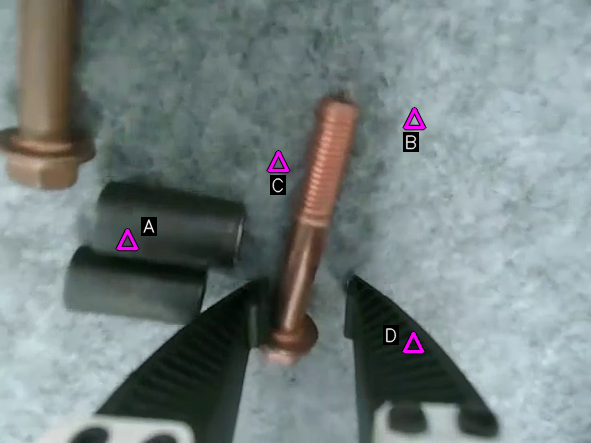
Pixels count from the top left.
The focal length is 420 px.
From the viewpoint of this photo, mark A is 10 centimetres away.
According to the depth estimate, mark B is 10 centimetres from the camera.
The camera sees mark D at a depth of 10 centimetres.
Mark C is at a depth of 11 centimetres.
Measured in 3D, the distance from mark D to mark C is 5 centimetres.
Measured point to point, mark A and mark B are 7 centimetres apart.
